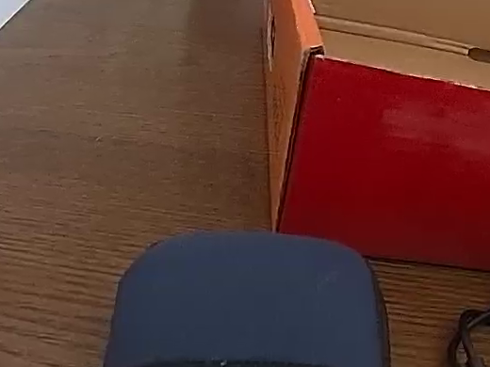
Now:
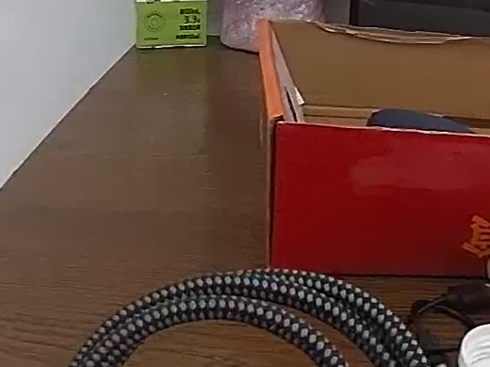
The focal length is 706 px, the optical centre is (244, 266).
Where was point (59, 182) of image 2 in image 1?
[10, 89]
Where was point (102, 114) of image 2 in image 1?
[71, 3]
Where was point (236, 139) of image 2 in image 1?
[229, 51]
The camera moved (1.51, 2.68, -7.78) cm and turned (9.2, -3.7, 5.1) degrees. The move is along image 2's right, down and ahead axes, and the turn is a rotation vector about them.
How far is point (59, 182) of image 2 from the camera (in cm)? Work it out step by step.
Same point in image 1: (10, 89)
Lens distortion: too large to triangulate
Depth ≈ 40.3 cm
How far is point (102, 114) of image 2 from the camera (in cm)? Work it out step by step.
Same point in image 1: (71, 3)
Lens distortion: too large to triangulate
Depth ≈ 51.1 cm
